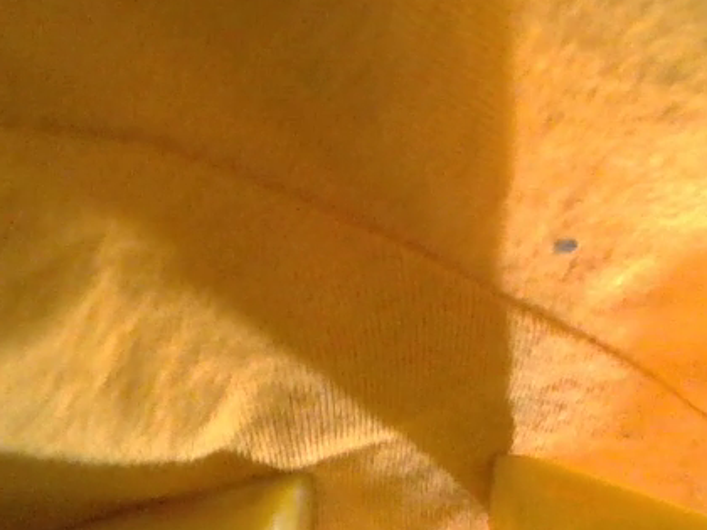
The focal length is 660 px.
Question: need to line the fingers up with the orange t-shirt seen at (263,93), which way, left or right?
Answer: left

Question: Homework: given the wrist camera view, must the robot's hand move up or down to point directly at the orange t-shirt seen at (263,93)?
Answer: up

